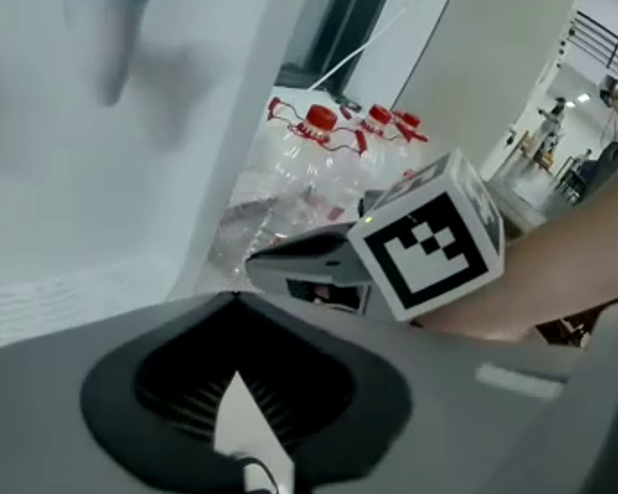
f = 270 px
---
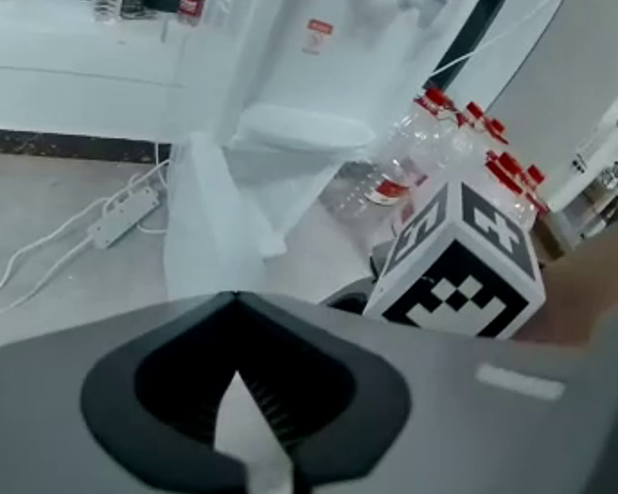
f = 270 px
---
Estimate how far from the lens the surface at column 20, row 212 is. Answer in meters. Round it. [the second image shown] 0.43 m
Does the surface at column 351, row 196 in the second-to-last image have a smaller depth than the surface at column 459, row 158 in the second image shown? Yes
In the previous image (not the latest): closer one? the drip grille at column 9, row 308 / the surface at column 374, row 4 The drip grille at column 9, row 308
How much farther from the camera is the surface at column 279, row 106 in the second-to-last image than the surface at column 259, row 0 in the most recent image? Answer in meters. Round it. 0.33 m
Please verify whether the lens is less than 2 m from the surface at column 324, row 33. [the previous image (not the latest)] Yes
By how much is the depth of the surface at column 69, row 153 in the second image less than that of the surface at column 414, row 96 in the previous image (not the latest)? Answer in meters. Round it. 0.41 m
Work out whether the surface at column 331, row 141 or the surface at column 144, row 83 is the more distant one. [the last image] The surface at column 144, row 83
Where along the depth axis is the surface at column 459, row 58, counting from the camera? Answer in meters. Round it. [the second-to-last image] 0.79 m
